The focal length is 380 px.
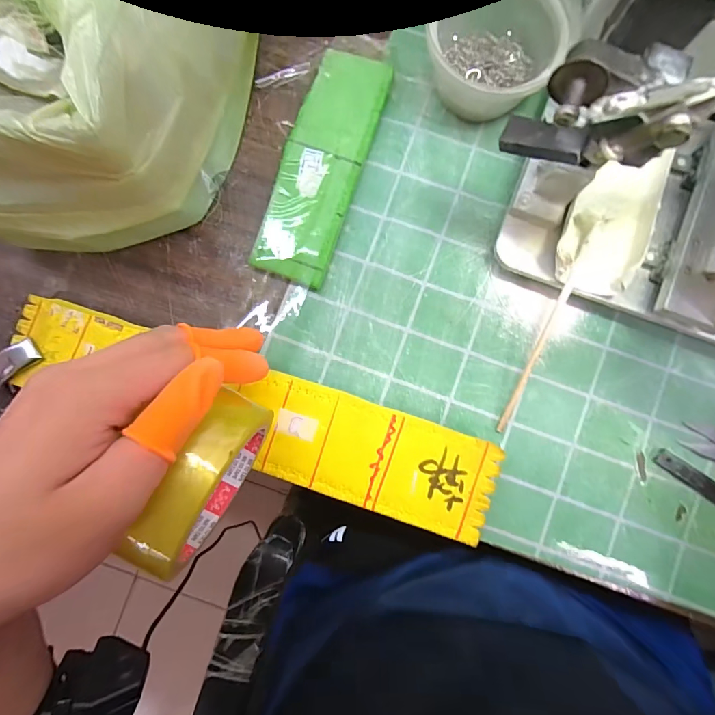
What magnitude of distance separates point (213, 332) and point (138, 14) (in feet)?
0.543

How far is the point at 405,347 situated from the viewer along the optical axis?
288 mm

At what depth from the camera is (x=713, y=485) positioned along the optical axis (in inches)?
10.65

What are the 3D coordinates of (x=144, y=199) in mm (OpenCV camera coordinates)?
(-136, -101, 245)

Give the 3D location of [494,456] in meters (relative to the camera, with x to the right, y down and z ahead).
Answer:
(0.092, 0.067, 0.258)

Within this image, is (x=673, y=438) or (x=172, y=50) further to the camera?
(x=673, y=438)

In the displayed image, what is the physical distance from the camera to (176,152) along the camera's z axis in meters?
0.247

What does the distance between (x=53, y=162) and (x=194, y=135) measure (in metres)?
0.091

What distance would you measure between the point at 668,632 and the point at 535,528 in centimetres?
19.6

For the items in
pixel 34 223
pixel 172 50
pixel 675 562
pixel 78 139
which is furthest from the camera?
pixel 675 562

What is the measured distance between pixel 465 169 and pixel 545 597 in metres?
0.343

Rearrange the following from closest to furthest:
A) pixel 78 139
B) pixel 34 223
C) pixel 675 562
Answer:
pixel 78 139
pixel 34 223
pixel 675 562

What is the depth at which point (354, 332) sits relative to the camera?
0.288 meters

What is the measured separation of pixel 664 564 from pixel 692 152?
29.4 centimetres

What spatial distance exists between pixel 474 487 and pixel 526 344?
11.3 centimetres

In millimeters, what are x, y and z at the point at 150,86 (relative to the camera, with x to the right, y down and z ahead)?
(-116, -151, 214)

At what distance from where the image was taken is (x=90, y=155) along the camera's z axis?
19.9cm

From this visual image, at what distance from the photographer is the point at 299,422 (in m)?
0.261

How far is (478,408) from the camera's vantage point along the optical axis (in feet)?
0.936

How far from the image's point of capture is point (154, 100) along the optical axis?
21.8 centimetres

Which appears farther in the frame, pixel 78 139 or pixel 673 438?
pixel 673 438

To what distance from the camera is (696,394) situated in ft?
0.928

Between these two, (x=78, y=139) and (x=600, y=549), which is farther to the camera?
(x=600, y=549)
